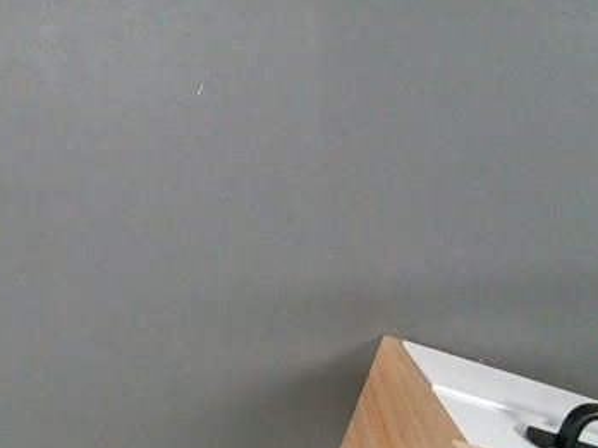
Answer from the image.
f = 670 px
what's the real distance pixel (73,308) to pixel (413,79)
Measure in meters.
Somewhere around 0.336 metres.
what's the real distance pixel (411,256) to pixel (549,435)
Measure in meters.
Somewhere around 0.185 metres.
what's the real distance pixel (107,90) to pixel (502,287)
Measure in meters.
Somewhere around 0.364 metres.
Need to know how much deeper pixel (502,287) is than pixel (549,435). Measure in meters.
0.143 metres behind.
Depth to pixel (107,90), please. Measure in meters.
That's 0.528 metres.
